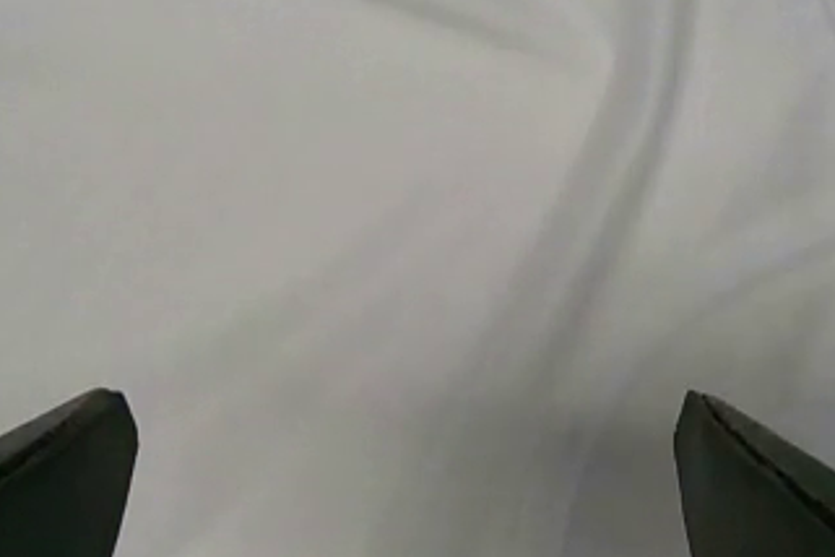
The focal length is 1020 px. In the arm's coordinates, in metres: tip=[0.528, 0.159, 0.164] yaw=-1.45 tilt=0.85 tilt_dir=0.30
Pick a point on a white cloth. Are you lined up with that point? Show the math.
White cloth: pixel (368, 95)
Spot straight below the gripper: (524, 334)
Offset right in the picture ~ -0.046 m
Offset up in the picture ~ 0.068 m
Picture right, in the arm's axes = (cos(yaw), sin(yaw)) = (cos(-1.45), sin(-1.45)) = (0.121, -0.993)
Picture up, in the arm's axes = (-sin(yaw), cos(yaw)) = (0.993, 0.121)
Move = offset right * picture right + offset up * picture up = -0.046 * (0.121, -0.993) + 0.068 * (0.993, 0.121) = (0.062, 0.054) m
New position = tip + move = (0.528, 0.159) + (0.062, 0.054) = (0.590, 0.213) m
Distance to move = sqrt(0.062**2 + 0.054**2) = 0.082 m
Lined up (within 0.02 m)? 0.082 >= 0.02, so no
